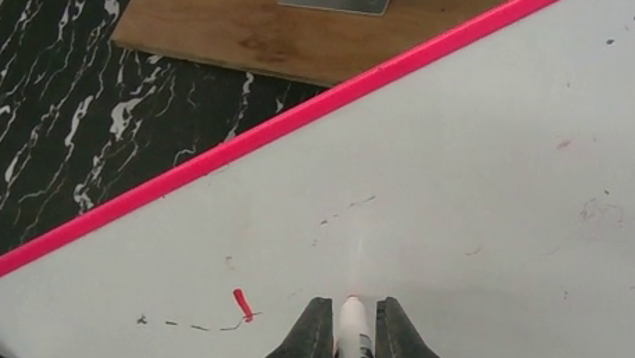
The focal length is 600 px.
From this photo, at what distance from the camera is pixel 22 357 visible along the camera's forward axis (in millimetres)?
215

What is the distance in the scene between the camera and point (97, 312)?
208mm

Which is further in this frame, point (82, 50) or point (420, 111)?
point (82, 50)

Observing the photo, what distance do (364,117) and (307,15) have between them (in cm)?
33.6

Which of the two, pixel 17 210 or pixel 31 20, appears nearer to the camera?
pixel 17 210

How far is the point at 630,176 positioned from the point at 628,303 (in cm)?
4.3

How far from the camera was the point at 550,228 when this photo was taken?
0.603 ft

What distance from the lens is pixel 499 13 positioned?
0.168 metres

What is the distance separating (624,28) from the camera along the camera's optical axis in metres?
0.166

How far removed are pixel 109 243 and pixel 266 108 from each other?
302mm

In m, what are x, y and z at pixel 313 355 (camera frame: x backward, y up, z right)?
(-0.102, -0.031, -0.001)

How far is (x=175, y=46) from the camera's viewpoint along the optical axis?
1.811 ft

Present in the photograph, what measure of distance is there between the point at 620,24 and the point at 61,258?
7.31 inches

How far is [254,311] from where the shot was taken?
20.3 cm

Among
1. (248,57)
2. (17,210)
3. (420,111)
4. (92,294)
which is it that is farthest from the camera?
(17,210)

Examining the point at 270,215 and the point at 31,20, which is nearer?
the point at 270,215

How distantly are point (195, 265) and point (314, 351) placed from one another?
0.103 m

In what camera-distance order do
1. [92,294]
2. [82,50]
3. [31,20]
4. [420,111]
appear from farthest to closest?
[31,20]
[82,50]
[92,294]
[420,111]

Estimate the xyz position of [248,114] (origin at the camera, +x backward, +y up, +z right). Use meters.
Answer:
(-0.496, 0.051, -0.054)

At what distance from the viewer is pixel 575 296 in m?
0.189

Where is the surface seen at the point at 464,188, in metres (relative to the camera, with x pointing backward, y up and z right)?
(-0.183, -0.003, 0.045)

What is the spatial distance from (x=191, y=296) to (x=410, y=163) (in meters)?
0.086

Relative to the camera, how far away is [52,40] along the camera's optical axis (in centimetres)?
65.1
